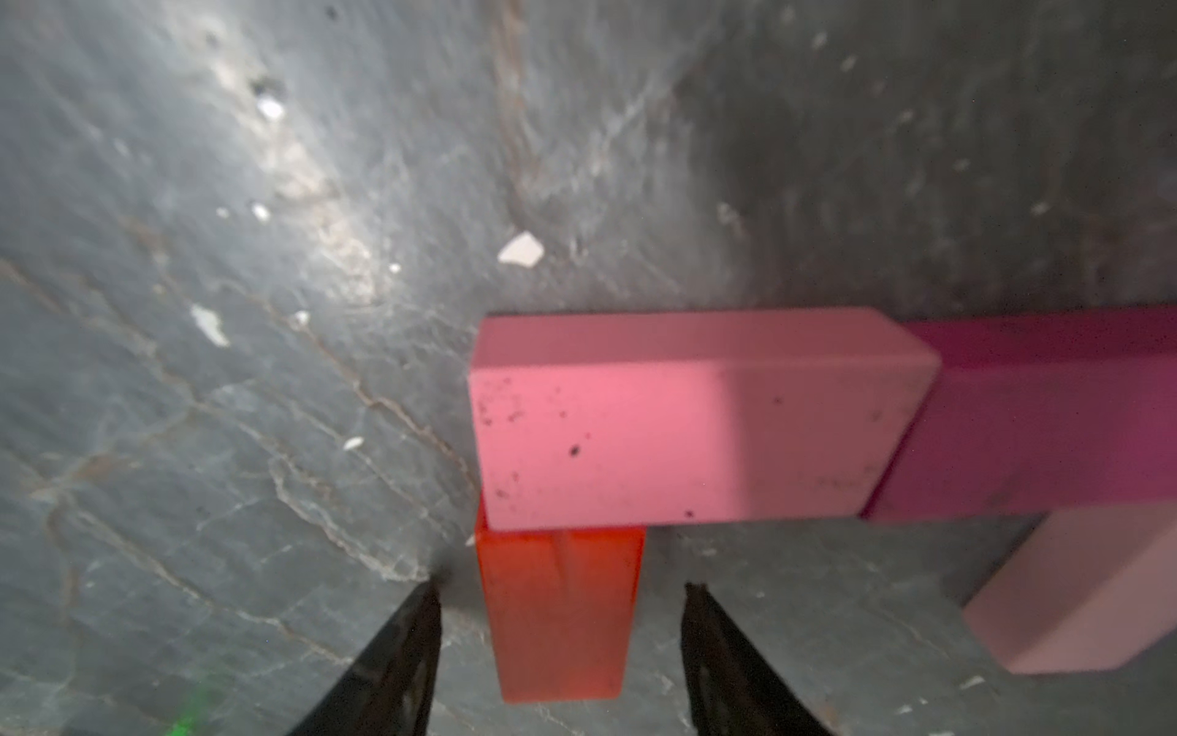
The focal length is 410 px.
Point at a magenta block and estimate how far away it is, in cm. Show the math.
Location: (1044, 421)
Endpoints: (1014, 317), (1026, 512)
Size in the image = sqrt((1026 - 1014)^2 + (512 - 317)^2) = 195 px
Physical size ≈ 3.1 cm
Depth = focal length * physical size / size in the image = 410 * 3.1 / 195 = 6.5 cm
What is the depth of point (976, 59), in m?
0.049
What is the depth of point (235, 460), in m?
0.075
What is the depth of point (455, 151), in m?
0.052
